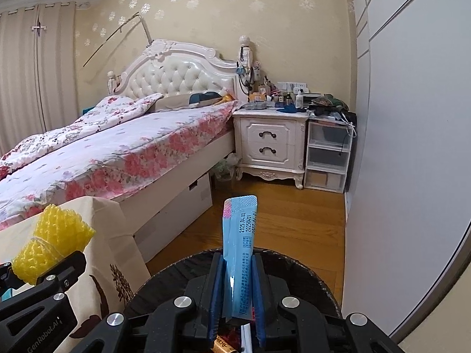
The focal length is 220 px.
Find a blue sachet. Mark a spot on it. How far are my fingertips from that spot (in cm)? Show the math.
Where the fingertips would meet: pixel (239, 267), depth ≈ 12.9 cm
Blue sachet: pixel (239, 254), depth ≈ 11.9 cm
Ahead = object depth - fingertip depth = 11.9 - 12.9 = -1.0 cm
Right of the fingertips ≈ 0.0 cm
Down from the fingertips ≈ -1.0 cm
Straight-line distance = sqrt(ahead^2 + right^2 + down^2) = sqrt((-1.0)^2 + 0.0^2 + (-1.0)^2) = 1.4 cm
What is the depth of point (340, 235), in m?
1.156
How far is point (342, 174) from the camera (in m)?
1.469
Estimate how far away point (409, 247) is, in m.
0.315
